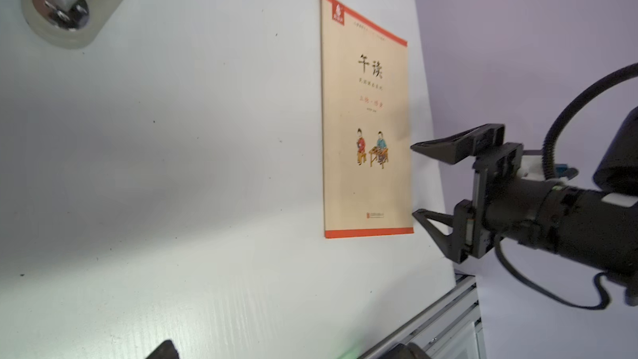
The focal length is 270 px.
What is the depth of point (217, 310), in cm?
22.1
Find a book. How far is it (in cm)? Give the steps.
Location: (365, 56)
Edge pixels: (364, 17), (369, 235)
Apparent size = √((369 − 364)² + (235 − 17)²) = 218 px
Actual size ≈ 26.6 cm
Distance = focal length × actual size ÷ apparent size = 270 × 26.6 ÷ 218 = 32.9 cm
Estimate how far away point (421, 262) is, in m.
0.390
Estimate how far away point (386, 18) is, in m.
0.376
